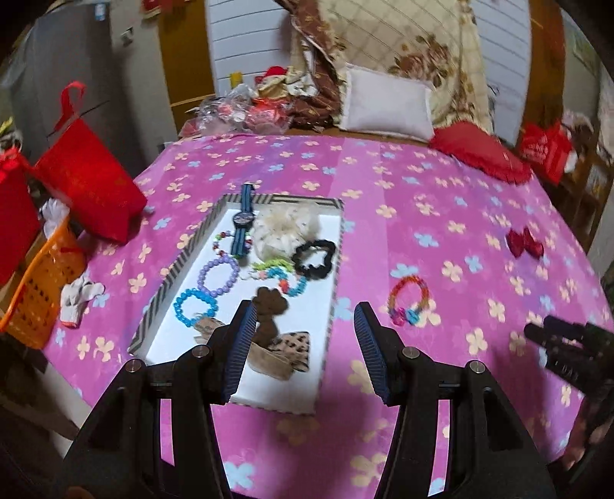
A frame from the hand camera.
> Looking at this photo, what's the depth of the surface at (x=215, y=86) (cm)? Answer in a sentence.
The estimated depth of the surface at (x=215, y=86) from the camera is 101 cm.
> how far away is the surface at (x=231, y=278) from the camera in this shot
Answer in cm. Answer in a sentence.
From the lens, the surface at (x=231, y=278) is about 32 cm away.
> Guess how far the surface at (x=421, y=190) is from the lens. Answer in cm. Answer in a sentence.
The surface at (x=421, y=190) has a depth from the camera of 48 cm.
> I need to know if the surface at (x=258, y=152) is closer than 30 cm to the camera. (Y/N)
N
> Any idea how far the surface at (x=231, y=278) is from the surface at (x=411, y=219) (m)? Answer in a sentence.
The straight-line distance between the surface at (x=231, y=278) and the surface at (x=411, y=219) is 0.33 m.
